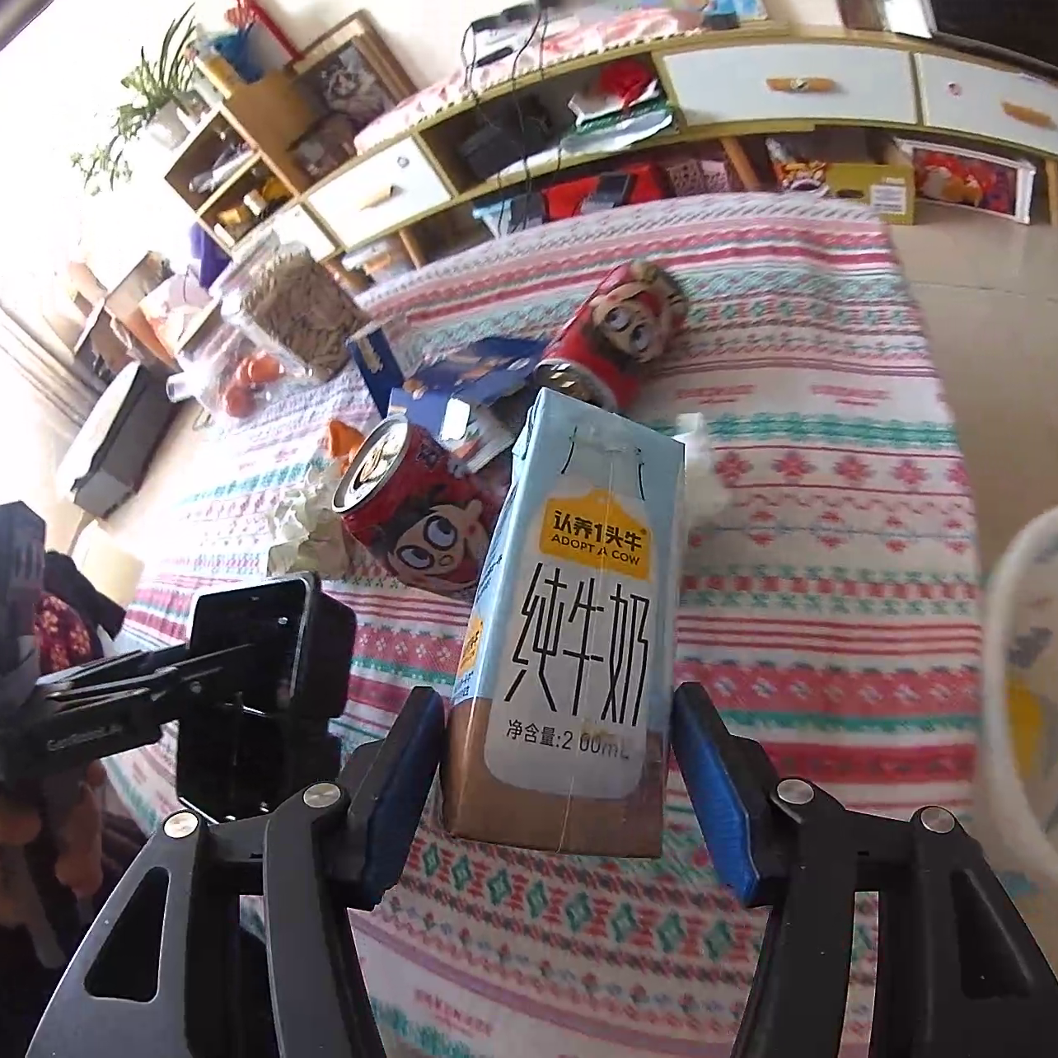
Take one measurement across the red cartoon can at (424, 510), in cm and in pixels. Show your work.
True span ≈ 5.1 cm
Edges: (380, 559), (464, 467)
Apparent span = √((464 − 380)² + (559 − 467)²) = 125 px
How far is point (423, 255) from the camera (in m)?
1.165
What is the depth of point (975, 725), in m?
0.134
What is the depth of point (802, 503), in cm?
19.6
